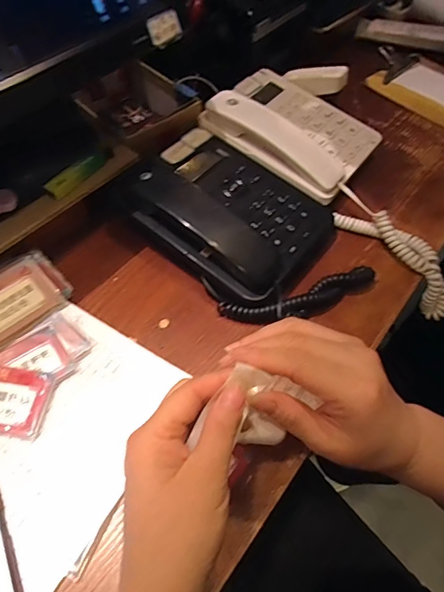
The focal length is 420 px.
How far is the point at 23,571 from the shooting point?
29.3 centimetres

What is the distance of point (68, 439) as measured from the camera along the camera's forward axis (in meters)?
0.345

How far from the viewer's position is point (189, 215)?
15.65 inches

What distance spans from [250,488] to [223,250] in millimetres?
205

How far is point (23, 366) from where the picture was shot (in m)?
0.368

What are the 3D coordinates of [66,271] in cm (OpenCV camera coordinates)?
(-16.6, -2.6, 44.6)

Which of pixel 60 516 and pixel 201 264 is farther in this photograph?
pixel 201 264

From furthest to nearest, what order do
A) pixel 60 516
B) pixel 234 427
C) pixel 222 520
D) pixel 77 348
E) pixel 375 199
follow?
pixel 375 199 > pixel 77 348 > pixel 60 516 > pixel 234 427 > pixel 222 520

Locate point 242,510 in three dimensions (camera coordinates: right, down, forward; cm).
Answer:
(1.6, 16.3, 32.0)

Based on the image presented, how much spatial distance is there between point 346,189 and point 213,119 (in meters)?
0.182

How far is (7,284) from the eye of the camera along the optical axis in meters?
0.397

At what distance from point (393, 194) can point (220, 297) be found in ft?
0.903

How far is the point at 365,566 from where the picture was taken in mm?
462

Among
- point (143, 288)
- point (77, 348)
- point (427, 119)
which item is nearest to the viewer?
point (77, 348)

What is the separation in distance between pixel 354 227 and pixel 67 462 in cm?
37.8

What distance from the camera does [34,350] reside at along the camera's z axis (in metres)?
0.377

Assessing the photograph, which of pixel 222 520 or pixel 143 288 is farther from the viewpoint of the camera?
pixel 143 288

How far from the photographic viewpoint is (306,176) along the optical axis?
47.6cm

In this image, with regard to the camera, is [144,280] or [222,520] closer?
[222,520]

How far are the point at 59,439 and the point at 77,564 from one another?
0.302ft

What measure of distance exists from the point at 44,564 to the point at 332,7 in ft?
2.786

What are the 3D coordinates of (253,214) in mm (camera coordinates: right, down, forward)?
(33, -87, 448)

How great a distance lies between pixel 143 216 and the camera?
0.433m
